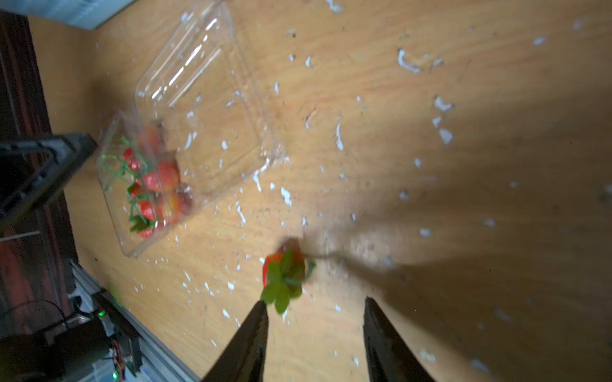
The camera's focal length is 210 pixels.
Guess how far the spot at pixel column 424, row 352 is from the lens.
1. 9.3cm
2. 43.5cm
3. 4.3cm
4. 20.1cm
1. 9.3cm
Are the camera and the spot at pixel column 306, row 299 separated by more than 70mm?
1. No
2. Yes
2. Yes
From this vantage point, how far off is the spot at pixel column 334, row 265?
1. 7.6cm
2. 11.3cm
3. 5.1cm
2. 11.3cm
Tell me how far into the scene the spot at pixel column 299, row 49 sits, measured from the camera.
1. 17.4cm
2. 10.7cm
2. 10.7cm
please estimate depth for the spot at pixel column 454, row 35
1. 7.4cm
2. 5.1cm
1. 7.4cm
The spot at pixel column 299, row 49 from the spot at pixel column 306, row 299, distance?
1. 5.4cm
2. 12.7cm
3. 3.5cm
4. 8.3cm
2. 12.7cm
